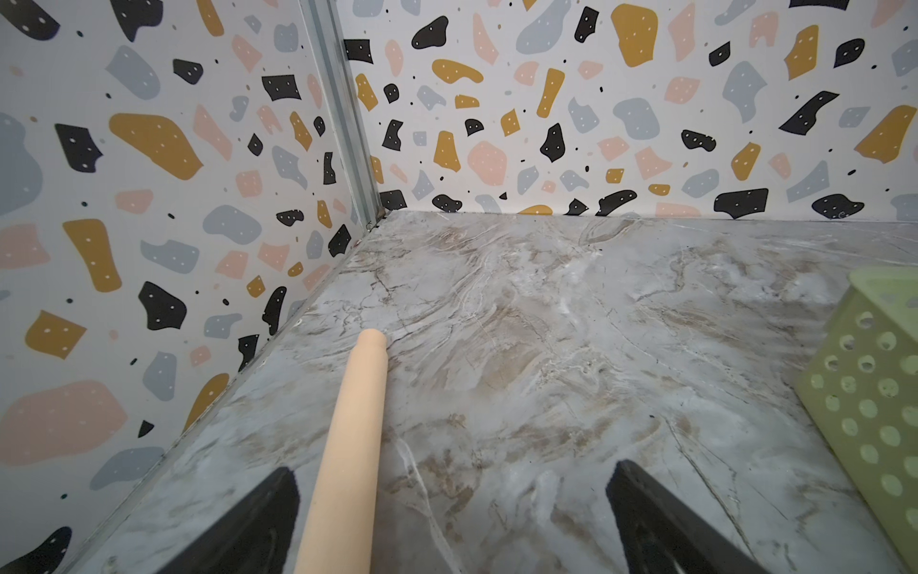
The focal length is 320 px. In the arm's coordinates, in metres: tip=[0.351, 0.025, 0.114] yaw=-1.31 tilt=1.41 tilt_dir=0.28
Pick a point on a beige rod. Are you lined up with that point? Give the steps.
Beige rod: at (355, 422)
Spot straight below the gripper: below the picture
Offset right in the picture: about -0.067 m
Offset up in the picture: about 0.077 m
Picture right, in the arm's axes = (cos(yaw), sin(yaw)) = (cos(-1.31), sin(-1.31)) = (0.258, -0.966)
Picture up, in the arm's axes = (-sin(yaw), cos(yaw)) = (0.966, 0.258)
Move = offset right * picture right + offset up * picture up = -0.067 * (0.258, -0.966) + 0.077 * (0.966, 0.258) = (0.057, 0.085) m
New position = tip + move = (0.351, 0.025) + (0.057, 0.085) = (0.408, 0.110) m
Length of the move = sqrt(0.057^2 + 0.085^2) = 0.102 m
Lined up (within 0.02 m)? 0.102 >= 0.02, so no
